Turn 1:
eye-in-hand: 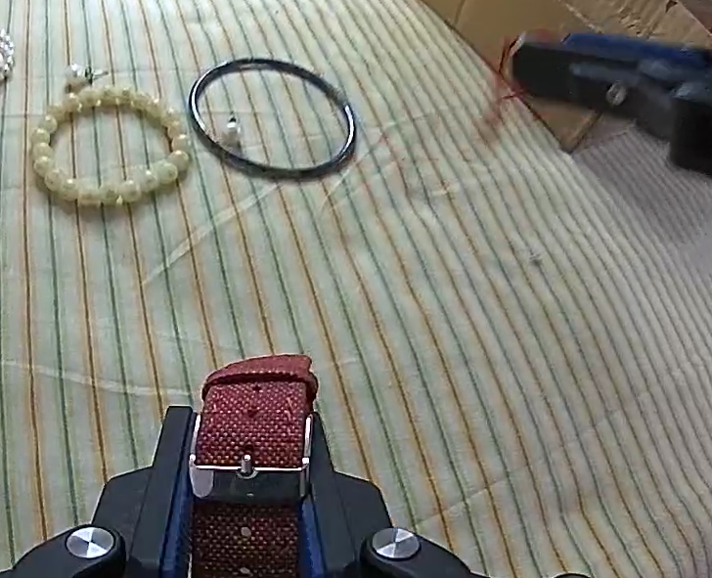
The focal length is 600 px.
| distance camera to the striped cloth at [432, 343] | 208 mm |
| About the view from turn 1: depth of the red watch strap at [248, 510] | 91 mm |
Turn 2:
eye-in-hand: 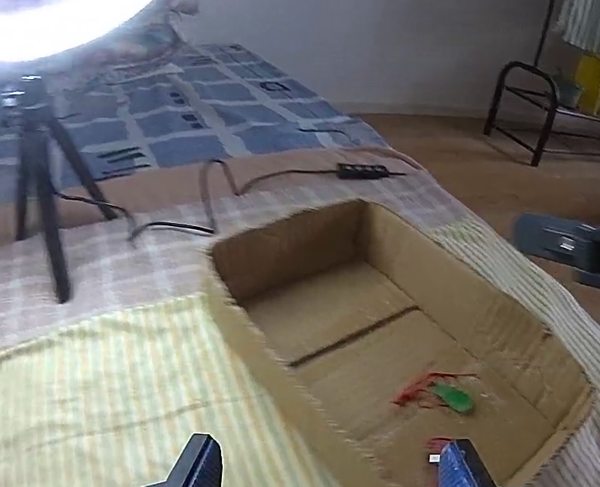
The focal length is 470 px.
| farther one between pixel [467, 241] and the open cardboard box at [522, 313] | pixel [467, 241] |
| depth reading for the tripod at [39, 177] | 364 mm |
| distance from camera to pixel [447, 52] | 1875 mm |
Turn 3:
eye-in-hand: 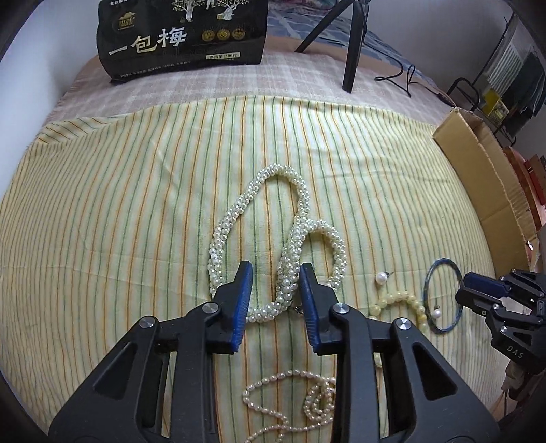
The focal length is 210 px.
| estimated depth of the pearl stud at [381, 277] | 130 mm |
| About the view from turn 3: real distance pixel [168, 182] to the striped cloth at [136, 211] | 32 mm |
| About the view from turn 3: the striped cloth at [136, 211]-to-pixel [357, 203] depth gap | 32 mm |
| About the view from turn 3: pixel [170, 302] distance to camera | 105 mm |
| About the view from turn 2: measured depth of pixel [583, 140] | 2186 mm |
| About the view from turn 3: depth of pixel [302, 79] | 234 mm |
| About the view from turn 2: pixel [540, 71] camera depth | 1576 mm |
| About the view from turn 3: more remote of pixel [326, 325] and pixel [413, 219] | pixel [413, 219] |
